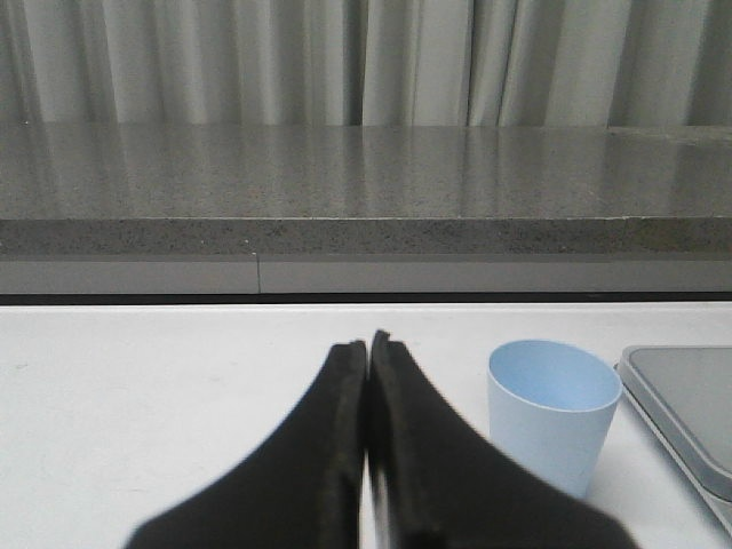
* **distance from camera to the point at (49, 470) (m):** 0.372
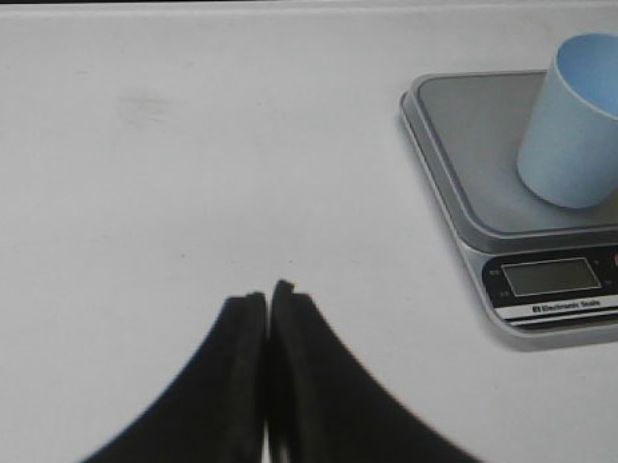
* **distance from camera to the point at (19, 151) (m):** 0.430
